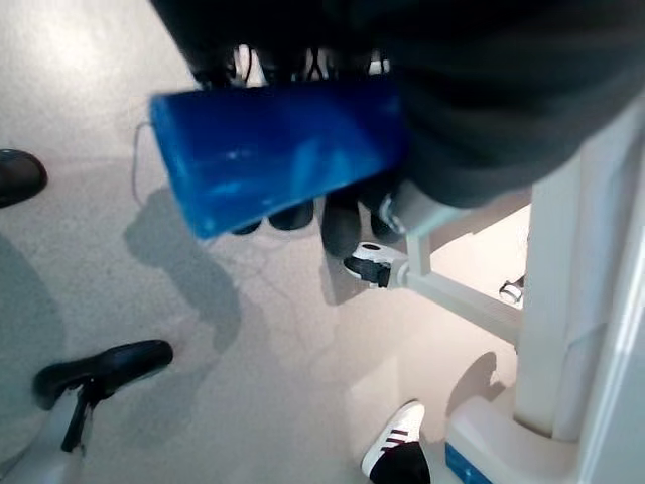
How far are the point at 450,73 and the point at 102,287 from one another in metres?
0.600

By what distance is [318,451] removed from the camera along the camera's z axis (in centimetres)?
90.1

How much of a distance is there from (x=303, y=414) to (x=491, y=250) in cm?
77.1

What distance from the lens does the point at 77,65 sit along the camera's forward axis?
0.419 meters

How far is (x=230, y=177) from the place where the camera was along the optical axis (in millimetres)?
75

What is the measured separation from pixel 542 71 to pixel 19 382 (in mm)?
705

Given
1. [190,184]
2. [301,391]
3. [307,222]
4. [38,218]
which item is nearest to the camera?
[190,184]

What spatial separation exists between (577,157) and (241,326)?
60.7 cm

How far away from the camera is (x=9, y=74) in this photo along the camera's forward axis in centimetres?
38.6

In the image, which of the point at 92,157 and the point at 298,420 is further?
the point at 298,420

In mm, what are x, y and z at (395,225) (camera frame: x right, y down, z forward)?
(22, -12, 107)

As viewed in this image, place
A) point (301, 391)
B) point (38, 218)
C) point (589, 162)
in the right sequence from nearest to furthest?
point (589, 162), point (38, 218), point (301, 391)

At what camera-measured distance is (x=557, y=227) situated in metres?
0.221

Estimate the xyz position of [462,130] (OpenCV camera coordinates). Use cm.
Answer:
(2.6, -2.5, 6.1)

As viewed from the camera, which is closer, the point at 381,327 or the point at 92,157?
the point at 92,157

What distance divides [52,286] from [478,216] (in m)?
1.001

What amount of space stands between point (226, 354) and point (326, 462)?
1.717 feet

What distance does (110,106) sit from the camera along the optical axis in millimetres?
450

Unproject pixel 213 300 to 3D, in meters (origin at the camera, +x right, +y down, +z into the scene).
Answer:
(-0.224, 0.080, 0.613)

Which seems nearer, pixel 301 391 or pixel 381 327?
pixel 301 391

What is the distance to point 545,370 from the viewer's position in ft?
0.876

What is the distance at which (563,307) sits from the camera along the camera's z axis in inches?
9.18

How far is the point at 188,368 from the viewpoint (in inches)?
24.67
